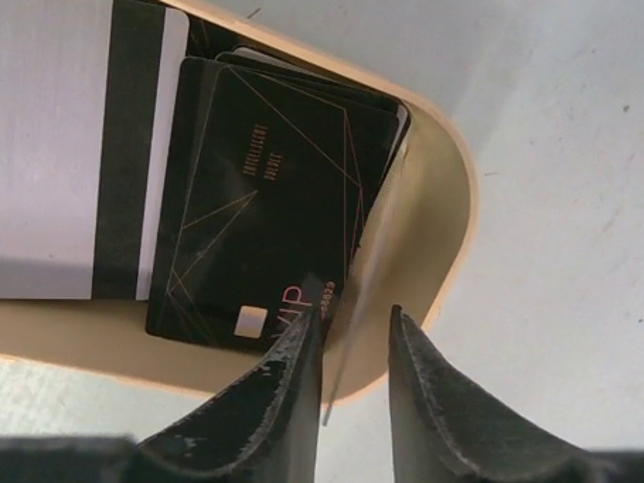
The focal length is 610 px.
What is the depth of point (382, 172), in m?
0.186
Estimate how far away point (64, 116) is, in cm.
15.6
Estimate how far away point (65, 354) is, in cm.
16.3
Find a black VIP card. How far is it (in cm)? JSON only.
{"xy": [282, 148], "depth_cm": 17.5}
